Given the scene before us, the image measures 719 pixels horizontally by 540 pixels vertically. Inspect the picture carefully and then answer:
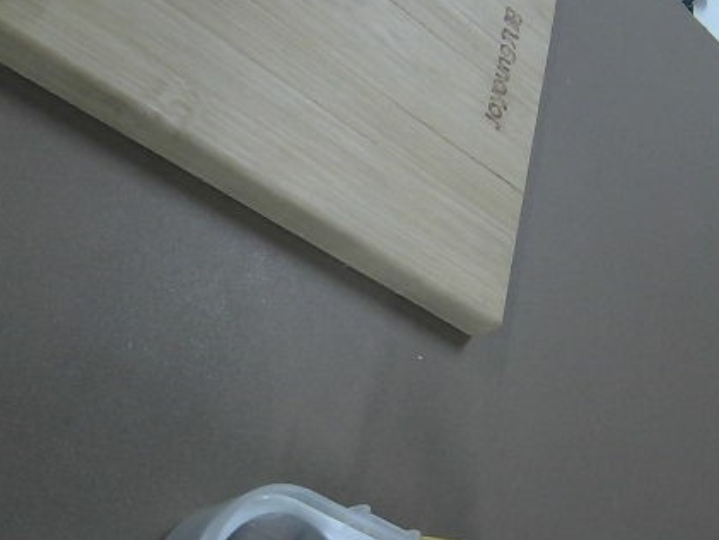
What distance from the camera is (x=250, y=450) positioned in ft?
0.794

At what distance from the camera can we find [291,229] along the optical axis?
27.3 centimetres

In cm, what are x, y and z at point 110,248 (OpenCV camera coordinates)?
(-7.4, -0.6, 23.6)

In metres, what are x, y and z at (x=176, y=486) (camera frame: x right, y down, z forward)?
(-0.052, 0.062, 0.225)

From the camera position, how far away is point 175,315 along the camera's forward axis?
0.242 m

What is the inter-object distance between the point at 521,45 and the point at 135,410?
240mm

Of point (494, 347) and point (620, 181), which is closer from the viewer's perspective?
point (494, 347)

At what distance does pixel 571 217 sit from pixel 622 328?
0.187ft

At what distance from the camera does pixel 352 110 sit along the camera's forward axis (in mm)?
288

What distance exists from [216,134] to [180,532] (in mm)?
120

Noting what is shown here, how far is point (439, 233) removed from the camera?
29.5 centimetres

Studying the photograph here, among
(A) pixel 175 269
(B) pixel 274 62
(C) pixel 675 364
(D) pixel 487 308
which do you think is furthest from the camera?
(C) pixel 675 364

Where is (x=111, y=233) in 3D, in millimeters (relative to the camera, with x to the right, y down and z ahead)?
(-74, -11, 238)

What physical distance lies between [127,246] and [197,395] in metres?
0.049

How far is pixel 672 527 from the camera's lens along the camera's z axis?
0.347 meters

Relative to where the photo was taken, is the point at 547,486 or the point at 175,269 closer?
the point at 175,269

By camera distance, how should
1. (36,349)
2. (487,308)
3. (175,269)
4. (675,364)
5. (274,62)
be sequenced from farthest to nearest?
1. (675,364)
2. (487,308)
3. (274,62)
4. (175,269)
5. (36,349)

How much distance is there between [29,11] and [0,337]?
0.092 metres

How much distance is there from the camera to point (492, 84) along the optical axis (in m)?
0.341

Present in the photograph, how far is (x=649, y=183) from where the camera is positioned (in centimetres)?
42.2

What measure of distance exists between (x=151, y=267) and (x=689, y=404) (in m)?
0.272

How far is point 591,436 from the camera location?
0.335 m

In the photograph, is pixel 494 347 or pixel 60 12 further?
pixel 494 347
